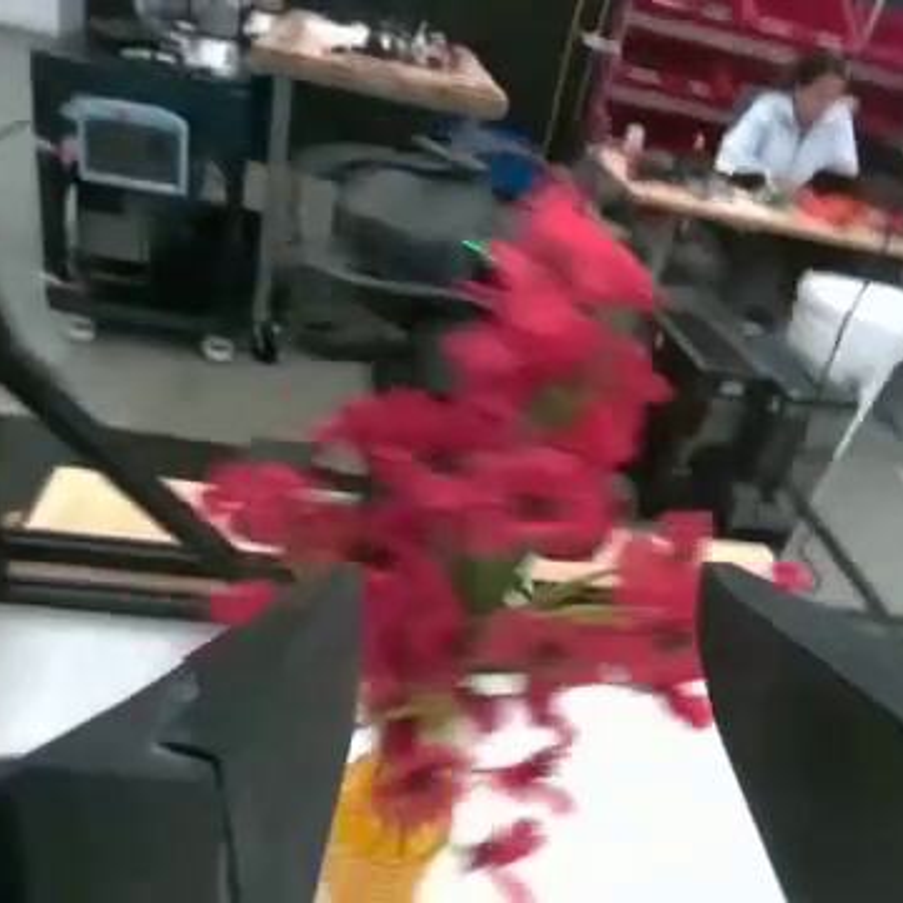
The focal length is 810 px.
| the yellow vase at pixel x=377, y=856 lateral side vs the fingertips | Left. |
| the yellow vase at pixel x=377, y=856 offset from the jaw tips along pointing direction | 23 centimetres. |
